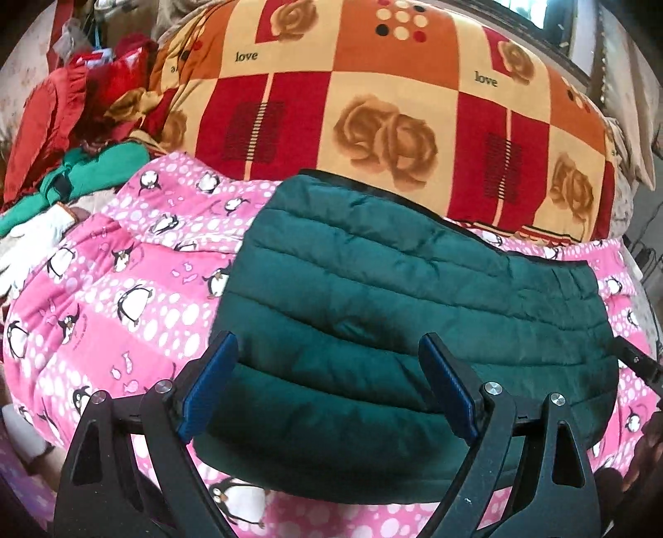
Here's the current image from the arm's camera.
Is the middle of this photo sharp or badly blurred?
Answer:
Fairly sharp
Along the viewing direction, how far away is the pink penguin-print cover located at [124, 265]?
Answer:
around 11 in
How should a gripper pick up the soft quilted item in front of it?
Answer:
Pinch an edge and lift gently
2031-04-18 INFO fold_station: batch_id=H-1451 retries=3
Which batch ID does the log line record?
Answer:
The log line records batch ID H-1451.
How far from the dark green quilted jacket located at [406, 298] is the pink penguin-print cover located at [124, 265]?
Answer:
around 14 in
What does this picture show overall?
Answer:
Two black grippers with blue pads reach toward a dark green quilted item lying on pink penguin-print fabric, with a rose-patterned blanket and other cloth items behind.
